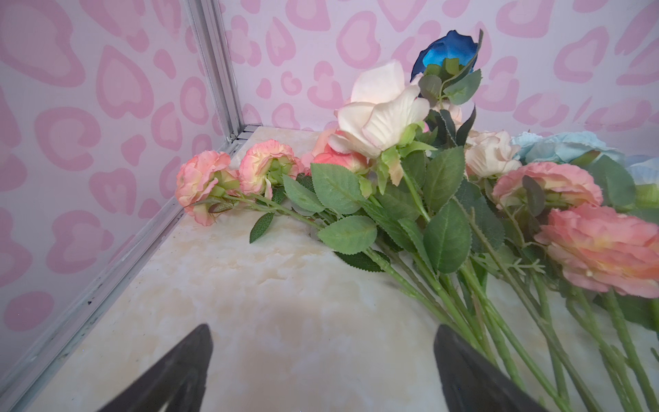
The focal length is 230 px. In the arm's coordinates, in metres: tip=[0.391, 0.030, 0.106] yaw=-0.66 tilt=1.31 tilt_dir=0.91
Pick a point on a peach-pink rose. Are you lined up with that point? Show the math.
Peach-pink rose: pixel (570, 187)
Spot straight below the gripper: (318, 398)
Offset right in the image ≈ 0.224 m
Offset up in the image ≈ 0.122 m
Image right, in the arm's axes = (cos(yaw), sin(yaw)) = (cos(-0.66), sin(-0.66)) = (0.790, -0.613)
Image up, in the arm's axes = (-sin(yaw), cos(yaw)) = (0.613, 0.790)
Move = offset right * image right + offset up * image up = 0.224 * (0.790, -0.613) + 0.122 * (0.613, 0.790) = (0.252, -0.041) m
Target = tip + move = (0.391, 0.030) + (0.252, -0.041) = (0.643, -0.011) m
Distance to move = sqrt(0.252^2 + (-0.041)^2) = 0.255 m
Lined up (within 0.02 m)? 0.255 >= 0.02, so no
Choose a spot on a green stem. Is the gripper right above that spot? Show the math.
Green stem: pixel (408, 181)
Spot straight below the gripper: (318, 398)
Offset right in the image ≈ 0.076 m
Offset up in the image ≈ 0.119 m
Image right, in the arm's axes = (cos(yaw), sin(yaw)) = (cos(-0.66), sin(-0.66)) = (0.790, -0.613)
Image up, in the arm's axes = (-sin(yaw), cos(yaw)) = (0.613, 0.790)
Move = offset right * image right + offset up * image up = 0.076 * (0.790, -0.613) + 0.119 * (0.613, 0.790) = (0.133, 0.047) m
Target = tip + move = (0.391, 0.030) + (0.133, 0.047) = (0.524, 0.077) m
Distance to move = sqrt(0.133^2 + 0.047^2) = 0.141 m
Lined up (within 0.02 m)? 0.141 >= 0.02, so no
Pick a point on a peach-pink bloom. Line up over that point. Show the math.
Peach-pink bloom: pixel (268, 150)
Spot straight below the gripper: (318, 398)
Offset right in the image ≈ -0.055 m
Offset up in the image ≈ 0.199 m
Image right, in the arm's axes = (cos(yaw), sin(yaw)) = (cos(-0.66), sin(-0.66)) = (0.790, -0.613)
Image up, in the arm's axes = (-sin(yaw), cos(yaw)) = (0.613, 0.790)
Move = offset right * image right + offset up * image up = -0.055 * (0.790, -0.613) + 0.199 * (0.613, 0.790) = (0.079, 0.191) m
Target = tip + move = (0.391, 0.030) + (0.079, 0.191) = (0.470, 0.221) m
Distance to move = sqrt(0.079^2 + 0.191^2) = 0.207 m
Lined up to begin with (within 0.02 m)? 0.207 >= 0.02, so no
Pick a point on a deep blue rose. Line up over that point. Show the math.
Deep blue rose: pixel (454, 46)
Spot straight below the gripper: (318, 398)
Offset right in the image ≈ 0.149 m
Offset up in the image ≈ 0.256 m
Image right, in the arm's axes = (cos(yaw), sin(yaw)) = (cos(-0.66), sin(-0.66)) = (0.790, -0.613)
Image up, in the arm's axes = (-sin(yaw), cos(yaw)) = (0.613, 0.790)
Move = offset right * image right + offset up * image up = 0.149 * (0.790, -0.613) + 0.256 * (0.613, 0.790) = (0.275, 0.111) m
Target = tip + move = (0.391, 0.030) + (0.275, 0.111) = (0.666, 0.141) m
Distance to move = sqrt(0.275^2 + 0.111^2) = 0.297 m
Lined up to begin with (within 0.02 m)? 0.297 >= 0.02, so no
